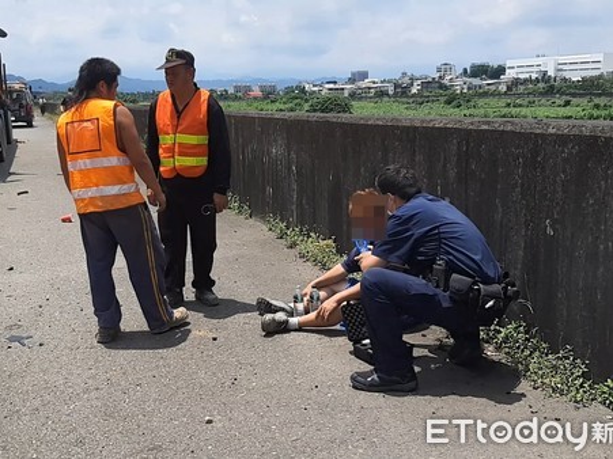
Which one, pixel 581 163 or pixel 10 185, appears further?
pixel 10 185

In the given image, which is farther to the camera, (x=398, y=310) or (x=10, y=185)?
(x=10, y=185)

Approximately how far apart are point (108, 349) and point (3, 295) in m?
1.90

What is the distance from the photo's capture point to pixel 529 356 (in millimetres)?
4533

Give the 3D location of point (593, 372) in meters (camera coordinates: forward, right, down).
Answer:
(4.16, 1.58, 0.79)

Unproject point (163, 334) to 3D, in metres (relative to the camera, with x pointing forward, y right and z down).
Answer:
(5.33, -1.04, 0.77)

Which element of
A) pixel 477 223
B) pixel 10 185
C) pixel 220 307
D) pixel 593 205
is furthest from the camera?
pixel 10 185

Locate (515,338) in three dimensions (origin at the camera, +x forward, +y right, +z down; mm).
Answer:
(4660, 1298, 680)

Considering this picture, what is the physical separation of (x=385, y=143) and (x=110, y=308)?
108 inches

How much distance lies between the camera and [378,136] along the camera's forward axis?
6.53 m

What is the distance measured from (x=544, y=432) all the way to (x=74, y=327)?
3.42 meters

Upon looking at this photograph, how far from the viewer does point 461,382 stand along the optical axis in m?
4.44

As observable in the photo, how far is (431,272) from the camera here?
429 centimetres

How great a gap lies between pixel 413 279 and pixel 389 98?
6871cm

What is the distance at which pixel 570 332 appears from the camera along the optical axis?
431 cm

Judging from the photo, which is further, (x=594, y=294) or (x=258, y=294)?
(x=258, y=294)

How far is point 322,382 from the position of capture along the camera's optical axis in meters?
4.44

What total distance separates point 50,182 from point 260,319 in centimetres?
973

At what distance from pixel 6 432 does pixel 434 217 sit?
8.51 ft

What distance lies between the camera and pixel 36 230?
9393 mm

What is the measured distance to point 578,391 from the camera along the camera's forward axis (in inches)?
163

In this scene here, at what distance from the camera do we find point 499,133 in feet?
15.8

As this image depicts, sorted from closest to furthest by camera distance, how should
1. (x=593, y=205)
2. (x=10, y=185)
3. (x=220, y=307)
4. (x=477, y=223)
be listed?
(x=593, y=205) < (x=477, y=223) < (x=220, y=307) < (x=10, y=185)
